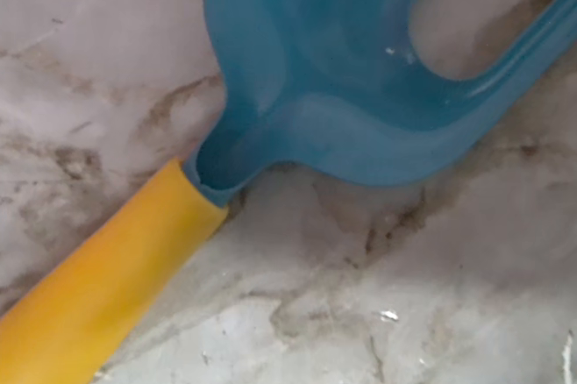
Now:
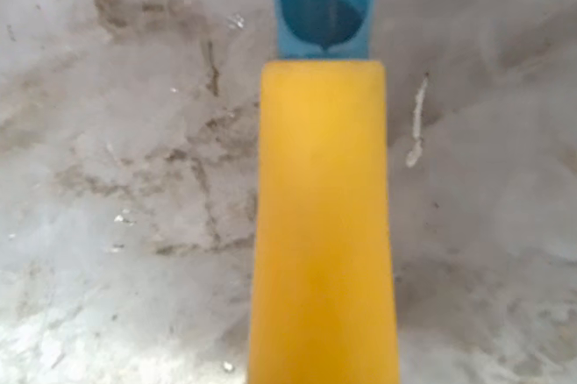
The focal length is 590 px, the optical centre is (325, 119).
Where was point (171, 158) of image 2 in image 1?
out of view
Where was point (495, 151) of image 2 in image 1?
out of view
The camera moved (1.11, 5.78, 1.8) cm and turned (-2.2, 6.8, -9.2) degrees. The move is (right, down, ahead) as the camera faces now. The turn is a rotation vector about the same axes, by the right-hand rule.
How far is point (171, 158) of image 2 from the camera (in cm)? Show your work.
In image 1: out of view, so can't triangulate
Depth: about 12.5 cm
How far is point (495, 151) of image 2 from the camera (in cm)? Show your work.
In image 1: out of view, so can't triangulate
Depth: about 13.1 cm
